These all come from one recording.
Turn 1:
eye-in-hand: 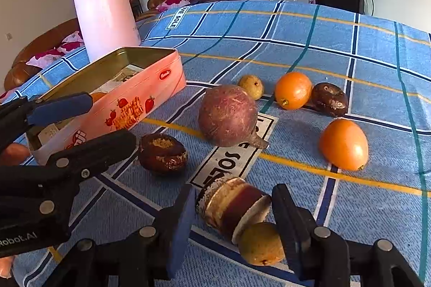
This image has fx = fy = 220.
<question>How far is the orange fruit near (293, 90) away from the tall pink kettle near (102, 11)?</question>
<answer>422 millimeters</answer>
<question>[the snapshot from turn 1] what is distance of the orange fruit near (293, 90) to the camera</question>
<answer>192 millimeters</answer>
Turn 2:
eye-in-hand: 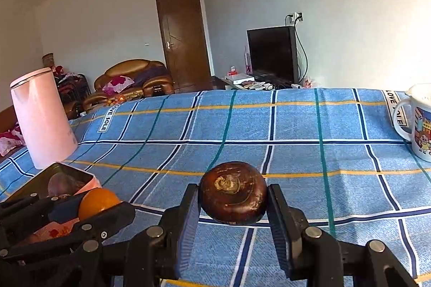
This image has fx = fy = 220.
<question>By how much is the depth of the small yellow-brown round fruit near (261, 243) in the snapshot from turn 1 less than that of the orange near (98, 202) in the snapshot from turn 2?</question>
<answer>38 millimeters</answer>
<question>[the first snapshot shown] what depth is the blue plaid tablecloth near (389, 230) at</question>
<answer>102 millimeters</answer>
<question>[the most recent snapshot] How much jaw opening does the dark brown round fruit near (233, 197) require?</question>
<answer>35 millimeters</answer>
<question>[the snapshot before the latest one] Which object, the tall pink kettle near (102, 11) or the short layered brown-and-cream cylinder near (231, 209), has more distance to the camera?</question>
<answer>The tall pink kettle</answer>
